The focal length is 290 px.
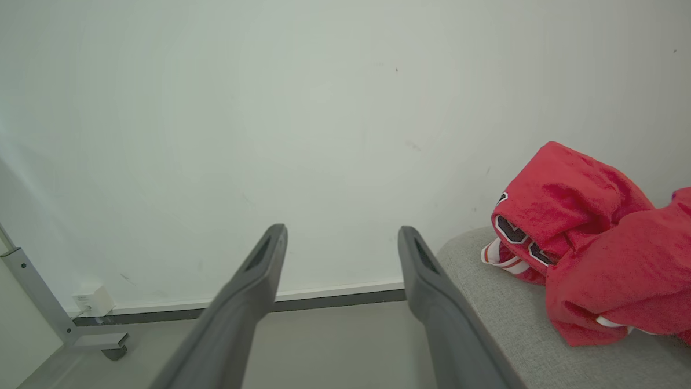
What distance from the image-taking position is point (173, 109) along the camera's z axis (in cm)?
64.8

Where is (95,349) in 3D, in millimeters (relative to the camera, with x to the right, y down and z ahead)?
(-698, 430, 732)

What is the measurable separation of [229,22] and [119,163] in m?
0.445

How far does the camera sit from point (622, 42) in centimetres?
52.6

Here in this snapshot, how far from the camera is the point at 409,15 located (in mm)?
551

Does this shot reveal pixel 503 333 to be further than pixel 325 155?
No

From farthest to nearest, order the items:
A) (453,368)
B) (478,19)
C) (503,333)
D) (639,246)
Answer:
(478,19)
(503,333)
(639,246)
(453,368)

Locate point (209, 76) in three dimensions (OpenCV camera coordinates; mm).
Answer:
(-292, -252, 619)

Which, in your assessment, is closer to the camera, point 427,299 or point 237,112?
point 427,299

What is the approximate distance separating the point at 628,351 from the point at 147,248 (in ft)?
3.247

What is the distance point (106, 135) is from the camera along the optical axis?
26.86 inches

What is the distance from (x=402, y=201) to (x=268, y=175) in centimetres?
32.8

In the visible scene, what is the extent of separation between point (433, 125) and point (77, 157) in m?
0.879

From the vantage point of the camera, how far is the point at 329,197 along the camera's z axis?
697 mm

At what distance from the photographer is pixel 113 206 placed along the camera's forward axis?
29.58 inches

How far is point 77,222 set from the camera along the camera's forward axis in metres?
0.782

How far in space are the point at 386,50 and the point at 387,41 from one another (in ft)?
0.053

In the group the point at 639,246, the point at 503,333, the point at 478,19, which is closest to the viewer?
the point at 639,246

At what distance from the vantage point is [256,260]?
0.088 meters

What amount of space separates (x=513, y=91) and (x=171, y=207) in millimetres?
849

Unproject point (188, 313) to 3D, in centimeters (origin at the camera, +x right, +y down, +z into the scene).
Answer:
(-49.8, 37.5, 86.3)

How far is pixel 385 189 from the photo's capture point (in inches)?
26.66

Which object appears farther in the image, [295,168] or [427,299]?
[295,168]
